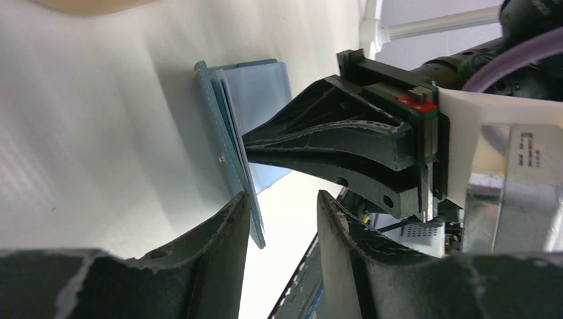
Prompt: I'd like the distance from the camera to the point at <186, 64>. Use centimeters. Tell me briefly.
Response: Around 18.0 cm.

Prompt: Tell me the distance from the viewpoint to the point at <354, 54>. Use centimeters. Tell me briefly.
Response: It's 18.6 cm away.

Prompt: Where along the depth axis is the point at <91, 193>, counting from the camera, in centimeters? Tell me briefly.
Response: Somewhere near 13.3 cm.

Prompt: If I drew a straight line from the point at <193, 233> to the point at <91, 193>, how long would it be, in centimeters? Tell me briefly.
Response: 7.6 cm

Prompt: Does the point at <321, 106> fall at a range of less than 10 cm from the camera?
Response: No.

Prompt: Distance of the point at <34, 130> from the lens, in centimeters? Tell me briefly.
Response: About 11.5 cm.

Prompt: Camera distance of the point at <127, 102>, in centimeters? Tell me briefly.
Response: Approximately 14.7 cm.

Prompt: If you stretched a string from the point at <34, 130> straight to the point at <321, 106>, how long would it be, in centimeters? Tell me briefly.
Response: Around 14.7 cm, point to point.

